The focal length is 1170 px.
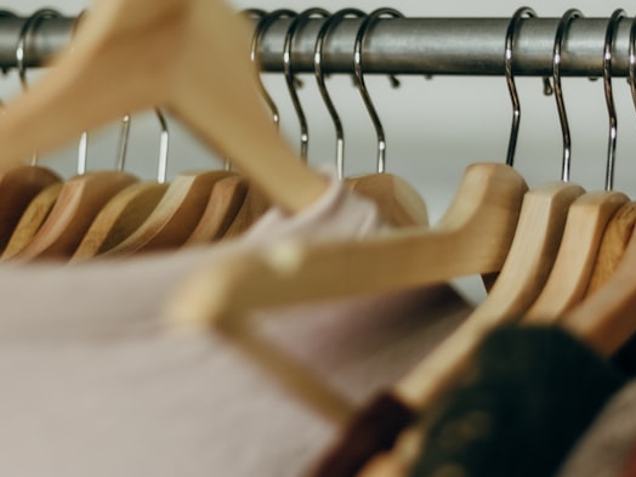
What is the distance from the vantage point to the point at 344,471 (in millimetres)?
367

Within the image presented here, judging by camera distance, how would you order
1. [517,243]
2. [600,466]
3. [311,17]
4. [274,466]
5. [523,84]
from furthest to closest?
[523,84]
[311,17]
[517,243]
[274,466]
[600,466]

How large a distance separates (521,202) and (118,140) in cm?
56

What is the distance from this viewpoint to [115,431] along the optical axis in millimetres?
394

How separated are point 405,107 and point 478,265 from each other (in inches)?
17.7

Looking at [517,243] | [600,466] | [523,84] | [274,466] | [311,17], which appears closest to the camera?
[600,466]

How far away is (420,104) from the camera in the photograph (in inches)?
37.1

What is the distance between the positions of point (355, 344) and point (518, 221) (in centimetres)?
11

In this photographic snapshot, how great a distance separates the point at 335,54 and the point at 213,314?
1.02ft

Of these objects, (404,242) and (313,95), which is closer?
(404,242)

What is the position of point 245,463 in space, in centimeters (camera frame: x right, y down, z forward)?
(-3, 8, 42)

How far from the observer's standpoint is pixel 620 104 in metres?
0.88

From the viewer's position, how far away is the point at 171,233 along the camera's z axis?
23.0 inches

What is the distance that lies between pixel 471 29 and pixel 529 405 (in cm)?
28

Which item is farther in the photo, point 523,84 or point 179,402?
point 523,84

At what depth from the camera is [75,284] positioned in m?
0.38

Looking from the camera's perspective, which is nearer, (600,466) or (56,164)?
(600,466)

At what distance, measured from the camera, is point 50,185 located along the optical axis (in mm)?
658

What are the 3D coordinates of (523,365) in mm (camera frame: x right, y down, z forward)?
(63, 39, 355)

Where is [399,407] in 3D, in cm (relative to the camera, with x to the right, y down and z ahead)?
(3, 6, 39)

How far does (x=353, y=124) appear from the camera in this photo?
3.14ft

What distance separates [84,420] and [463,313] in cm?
21

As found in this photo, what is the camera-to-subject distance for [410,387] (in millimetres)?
406
